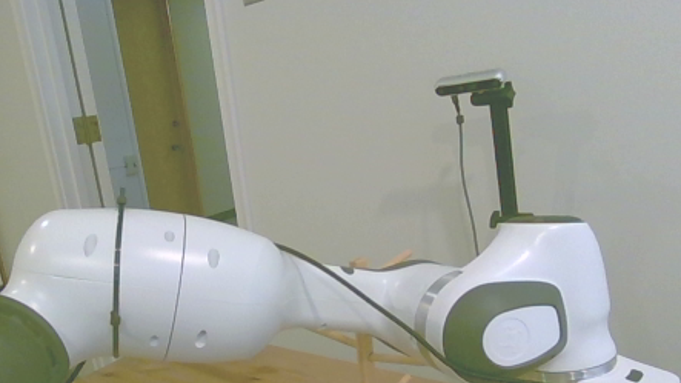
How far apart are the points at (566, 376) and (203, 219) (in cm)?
33.3
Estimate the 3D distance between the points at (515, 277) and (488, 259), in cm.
2.8
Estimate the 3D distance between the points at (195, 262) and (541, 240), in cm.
28.8
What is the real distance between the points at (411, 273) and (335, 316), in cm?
8.3
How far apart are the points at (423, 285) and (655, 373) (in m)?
0.211
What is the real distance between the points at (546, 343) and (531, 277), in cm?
5.4
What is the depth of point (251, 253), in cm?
41.9
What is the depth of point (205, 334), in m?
0.405
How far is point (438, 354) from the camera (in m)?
0.489
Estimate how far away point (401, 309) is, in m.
0.544
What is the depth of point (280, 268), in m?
0.443
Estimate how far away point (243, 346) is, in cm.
42.3
